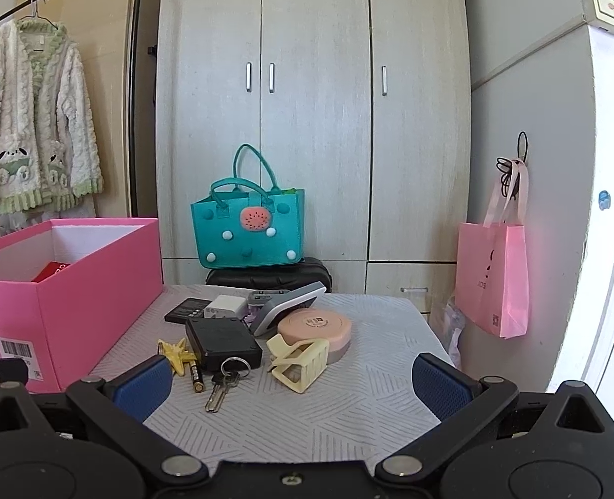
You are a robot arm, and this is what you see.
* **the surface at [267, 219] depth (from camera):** 103 cm
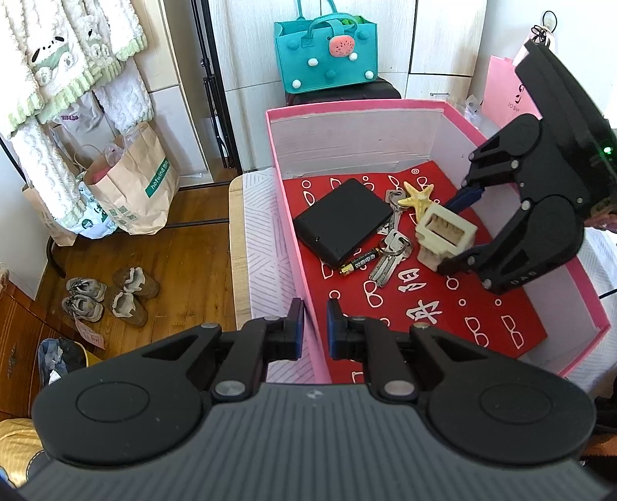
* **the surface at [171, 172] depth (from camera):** 101 cm
